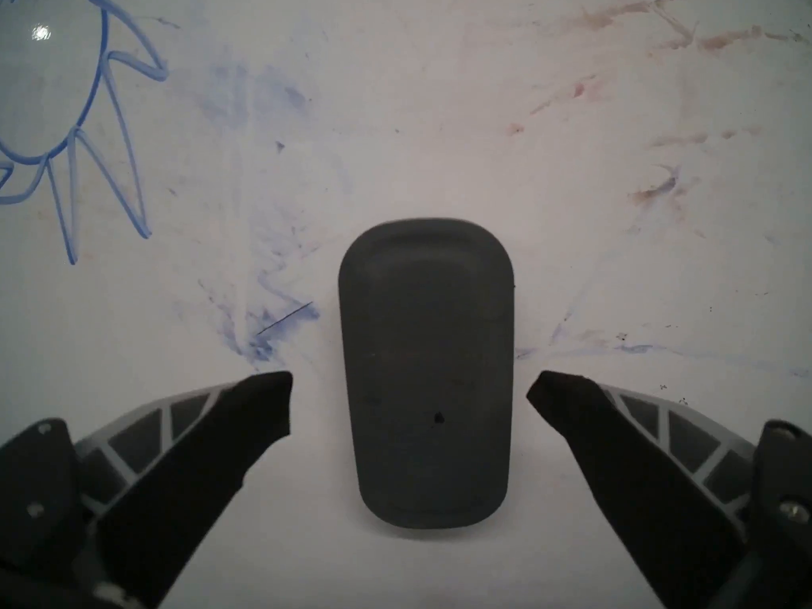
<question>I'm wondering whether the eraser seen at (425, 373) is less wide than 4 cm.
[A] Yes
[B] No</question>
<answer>B</answer>
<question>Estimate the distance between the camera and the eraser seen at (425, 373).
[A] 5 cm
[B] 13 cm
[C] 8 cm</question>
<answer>B</answer>
